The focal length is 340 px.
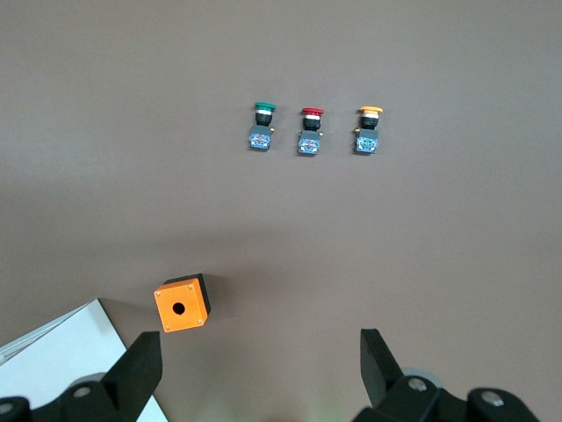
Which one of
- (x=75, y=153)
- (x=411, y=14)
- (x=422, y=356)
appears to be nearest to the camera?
(x=411, y=14)

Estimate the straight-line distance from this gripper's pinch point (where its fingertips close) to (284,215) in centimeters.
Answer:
47.1

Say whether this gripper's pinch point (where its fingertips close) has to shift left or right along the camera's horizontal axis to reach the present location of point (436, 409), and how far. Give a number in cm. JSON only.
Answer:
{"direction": "right", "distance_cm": 5.5}

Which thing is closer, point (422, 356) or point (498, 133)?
point (498, 133)

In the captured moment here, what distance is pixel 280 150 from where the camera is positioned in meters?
0.616

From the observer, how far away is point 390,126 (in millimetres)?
608

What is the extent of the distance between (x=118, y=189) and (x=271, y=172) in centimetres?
28.8

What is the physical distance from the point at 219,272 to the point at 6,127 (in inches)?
18.54

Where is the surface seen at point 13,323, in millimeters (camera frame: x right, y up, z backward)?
(-533, -219, -666)

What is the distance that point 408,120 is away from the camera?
1.987 feet

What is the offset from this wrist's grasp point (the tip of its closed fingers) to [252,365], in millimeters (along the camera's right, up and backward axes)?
(-50, -243, -508)

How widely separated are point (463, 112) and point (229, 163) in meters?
0.429

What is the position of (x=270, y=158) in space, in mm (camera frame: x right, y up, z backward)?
(-22, 97, -618)

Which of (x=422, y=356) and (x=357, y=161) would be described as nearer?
(x=357, y=161)

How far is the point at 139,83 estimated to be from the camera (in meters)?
0.604

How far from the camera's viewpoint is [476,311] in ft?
2.135

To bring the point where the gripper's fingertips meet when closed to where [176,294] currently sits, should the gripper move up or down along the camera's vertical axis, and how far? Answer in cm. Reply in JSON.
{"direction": "down", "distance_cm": 8.3}

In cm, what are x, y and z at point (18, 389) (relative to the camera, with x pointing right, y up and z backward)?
(-33.3, -22.3, -42.4)

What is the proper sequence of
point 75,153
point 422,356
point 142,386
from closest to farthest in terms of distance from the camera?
point 142,386, point 75,153, point 422,356

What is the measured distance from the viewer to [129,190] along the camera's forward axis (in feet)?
2.066

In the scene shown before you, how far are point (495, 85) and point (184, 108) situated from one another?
0.554 meters

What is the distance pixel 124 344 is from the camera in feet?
2.188

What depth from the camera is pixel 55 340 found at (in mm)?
510

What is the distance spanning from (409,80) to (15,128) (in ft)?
2.358

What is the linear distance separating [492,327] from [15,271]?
0.932 m

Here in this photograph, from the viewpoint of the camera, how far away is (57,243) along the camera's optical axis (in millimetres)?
644
